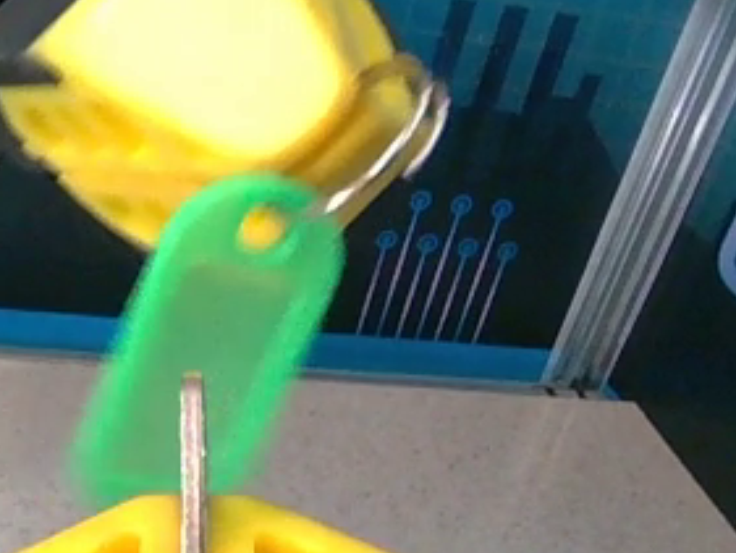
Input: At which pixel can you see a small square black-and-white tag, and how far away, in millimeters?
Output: This photo doesn't show any small square black-and-white tag.
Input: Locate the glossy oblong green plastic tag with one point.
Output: (210, 331)
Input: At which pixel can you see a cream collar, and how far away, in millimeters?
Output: I don't see a cream collar.
